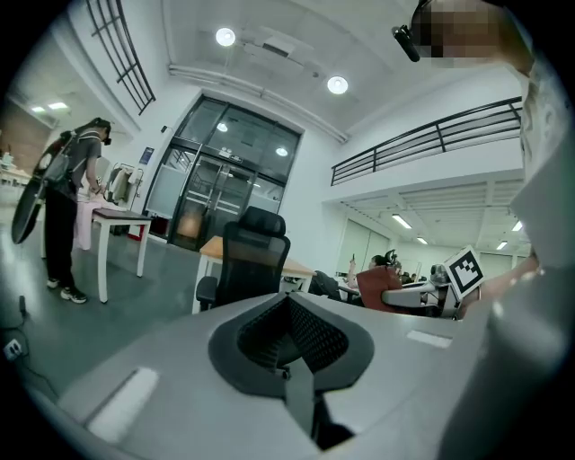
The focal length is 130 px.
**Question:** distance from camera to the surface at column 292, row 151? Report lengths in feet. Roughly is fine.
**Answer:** approx. 13 feet

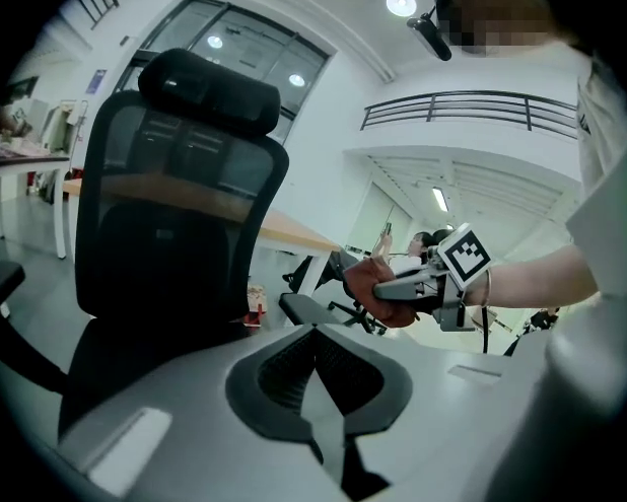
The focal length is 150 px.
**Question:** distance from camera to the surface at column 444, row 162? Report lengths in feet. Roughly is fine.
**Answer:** approx. 6 feet

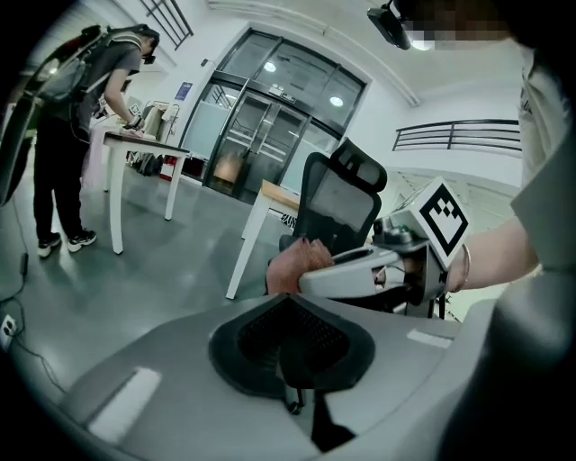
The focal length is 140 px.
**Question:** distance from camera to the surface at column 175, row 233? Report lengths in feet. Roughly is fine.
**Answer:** approx. 4 feet

